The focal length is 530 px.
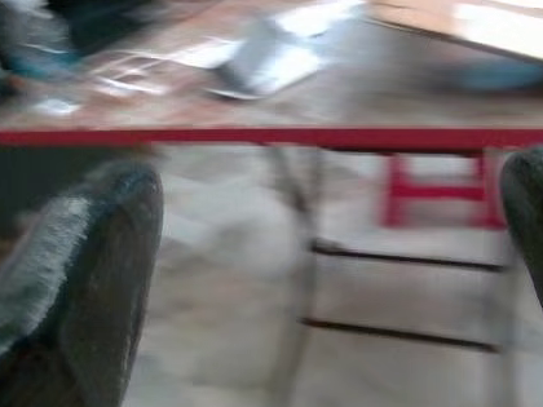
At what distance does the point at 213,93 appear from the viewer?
62.4 cm

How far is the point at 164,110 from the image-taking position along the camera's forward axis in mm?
597

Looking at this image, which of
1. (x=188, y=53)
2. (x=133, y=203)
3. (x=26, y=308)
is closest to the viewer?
(x=26, y=308)

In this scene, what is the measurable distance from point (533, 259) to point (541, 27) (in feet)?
1.64

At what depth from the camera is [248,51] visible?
0.58m

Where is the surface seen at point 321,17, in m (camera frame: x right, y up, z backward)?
(0.069, 0.262, -0.734)

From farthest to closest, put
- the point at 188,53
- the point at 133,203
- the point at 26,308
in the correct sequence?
the point at 188,53 > the point at 133,203 > the point at 26,308

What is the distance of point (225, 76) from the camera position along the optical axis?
60.8 centimetres

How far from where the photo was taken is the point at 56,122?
61.5 cm

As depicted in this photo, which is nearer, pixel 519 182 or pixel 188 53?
pixel 519 182

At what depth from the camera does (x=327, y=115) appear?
51.4 cm

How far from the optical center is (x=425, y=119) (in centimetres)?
47.1

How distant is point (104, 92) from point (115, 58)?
16.1cm

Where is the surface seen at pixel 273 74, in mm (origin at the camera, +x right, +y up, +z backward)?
(1, 145, -588)

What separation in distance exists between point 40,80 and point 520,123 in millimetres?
535

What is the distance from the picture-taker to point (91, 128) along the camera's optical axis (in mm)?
586

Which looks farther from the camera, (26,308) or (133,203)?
(133,203)

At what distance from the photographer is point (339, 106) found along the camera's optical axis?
1.748 ft

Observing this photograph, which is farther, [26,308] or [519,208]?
[519,208]

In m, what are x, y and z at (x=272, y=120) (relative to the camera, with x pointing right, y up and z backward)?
(0.000, 0.083, -0.527)

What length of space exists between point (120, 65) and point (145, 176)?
753mm

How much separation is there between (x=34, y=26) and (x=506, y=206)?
636 millimetres

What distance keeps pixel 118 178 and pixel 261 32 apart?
53.1 centimetres
